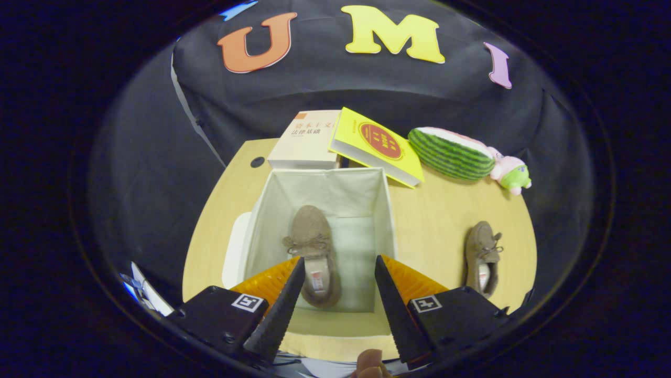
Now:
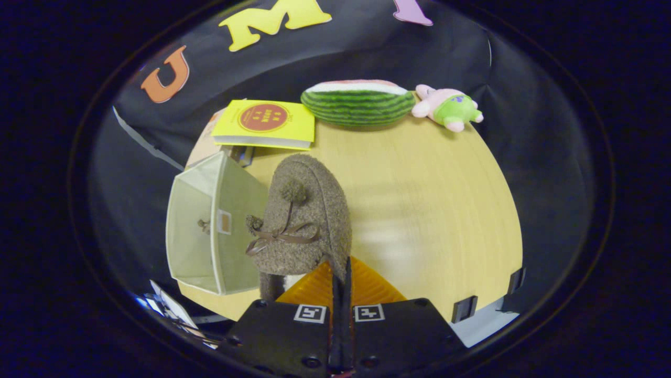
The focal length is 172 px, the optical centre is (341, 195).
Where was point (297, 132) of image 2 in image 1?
[412, 169]
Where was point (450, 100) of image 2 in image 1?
[517, 169]
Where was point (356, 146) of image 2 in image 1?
[453, 195]
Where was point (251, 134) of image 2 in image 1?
[379, 156]
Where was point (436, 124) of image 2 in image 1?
[499, 186]
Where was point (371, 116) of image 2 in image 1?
[472, 173]
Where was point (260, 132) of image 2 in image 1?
[386, 157]
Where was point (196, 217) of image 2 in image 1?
[278, 232]
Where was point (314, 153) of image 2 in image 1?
[418, 192]
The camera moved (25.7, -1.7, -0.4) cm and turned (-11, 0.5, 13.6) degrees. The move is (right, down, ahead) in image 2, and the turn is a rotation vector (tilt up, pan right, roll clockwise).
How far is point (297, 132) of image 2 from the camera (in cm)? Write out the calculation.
Match in image 1: (412, 169)
Lens distortion: too large to triangulate
Depth by eye ≈ 39.5 cm
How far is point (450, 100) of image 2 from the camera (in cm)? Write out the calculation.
Match in image 1: (517, 169)
Lens distortion: too large to triangulate
Depth by eye ≈ 30.0 cm
